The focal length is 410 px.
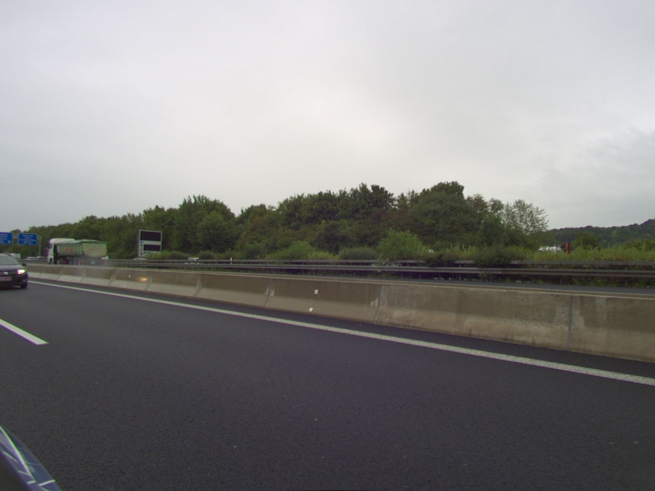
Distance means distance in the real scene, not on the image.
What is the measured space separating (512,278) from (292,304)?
679 inches

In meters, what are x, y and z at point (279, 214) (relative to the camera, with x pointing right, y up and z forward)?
(-8.69, 5.58, 75.17)

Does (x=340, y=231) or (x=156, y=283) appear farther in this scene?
(x=340, y=231)

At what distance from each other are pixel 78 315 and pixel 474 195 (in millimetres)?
56517

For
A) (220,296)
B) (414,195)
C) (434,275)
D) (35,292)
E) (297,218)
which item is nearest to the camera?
(220,296)

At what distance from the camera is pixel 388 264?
27.8 meters

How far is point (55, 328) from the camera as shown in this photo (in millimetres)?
8316

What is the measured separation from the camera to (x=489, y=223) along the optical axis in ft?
161

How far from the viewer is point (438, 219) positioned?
52.9 meters

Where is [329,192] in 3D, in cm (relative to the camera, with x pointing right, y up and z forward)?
(42, 886, 7066)

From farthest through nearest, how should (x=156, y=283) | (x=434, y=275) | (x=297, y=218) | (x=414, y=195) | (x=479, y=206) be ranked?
(x=297, y=218) → (x=414, y=195) → (x=479, y=206) → (x=434, y=275) → (x=156, y=283)

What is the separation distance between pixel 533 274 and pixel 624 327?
1647 centimetres

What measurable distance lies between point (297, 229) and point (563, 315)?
67.5 m

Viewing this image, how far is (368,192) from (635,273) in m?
49.7

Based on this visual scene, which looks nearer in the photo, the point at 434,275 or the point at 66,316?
the point at 66,316

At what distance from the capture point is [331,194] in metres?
71.7

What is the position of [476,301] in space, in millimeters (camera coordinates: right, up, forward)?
(2568, -940, 6962)

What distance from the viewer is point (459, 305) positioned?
7189 millimetres

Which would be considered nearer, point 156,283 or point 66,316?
point 66,316

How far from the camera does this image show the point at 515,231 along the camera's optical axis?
177ft

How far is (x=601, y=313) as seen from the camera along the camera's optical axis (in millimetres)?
5719

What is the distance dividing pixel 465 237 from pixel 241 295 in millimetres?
44276

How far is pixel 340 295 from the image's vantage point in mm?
9069
